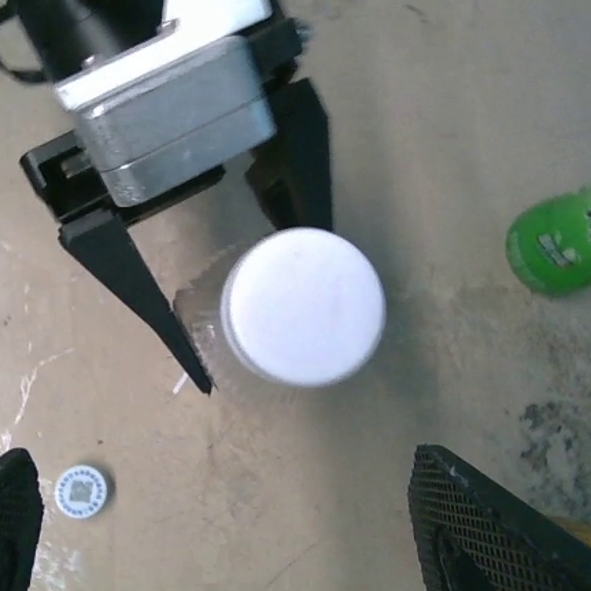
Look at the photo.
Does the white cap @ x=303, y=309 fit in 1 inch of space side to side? no
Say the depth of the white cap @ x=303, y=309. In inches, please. approximately 5.1 inches
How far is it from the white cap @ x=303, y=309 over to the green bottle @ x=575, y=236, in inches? approximately 11.5 inches
